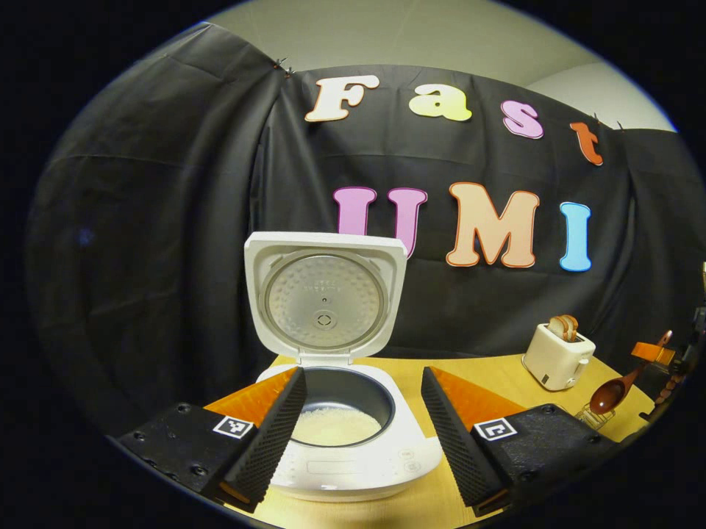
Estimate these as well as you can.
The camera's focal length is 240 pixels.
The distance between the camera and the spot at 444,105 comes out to 60 cm.
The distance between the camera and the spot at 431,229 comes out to 68 cm.
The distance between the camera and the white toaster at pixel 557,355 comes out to 37 cm.
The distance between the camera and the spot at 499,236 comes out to 63 cm.
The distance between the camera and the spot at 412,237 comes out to 70 cm.
